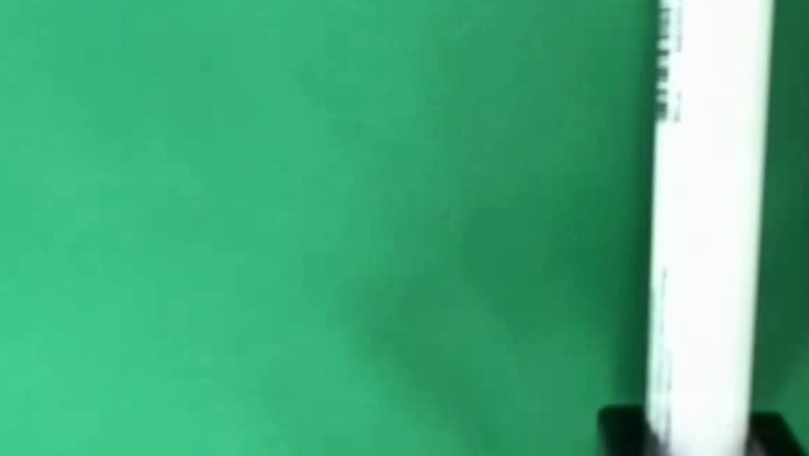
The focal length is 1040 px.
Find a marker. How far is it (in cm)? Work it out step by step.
Pixel: (697, 310)
Edge pixels: (653, 219), (759, 224)
Size in the image = sqrt((759 - 653)**2 + (224 - 219)**2) = 106 px
Real size ~ 1.5 cm
Depth = focal length * real size / size in the image = 1040 * 1.5 / 106 = 14.7 cm
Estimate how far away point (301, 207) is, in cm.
18.5
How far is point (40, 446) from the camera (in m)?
0.203
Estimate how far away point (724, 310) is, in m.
0.152
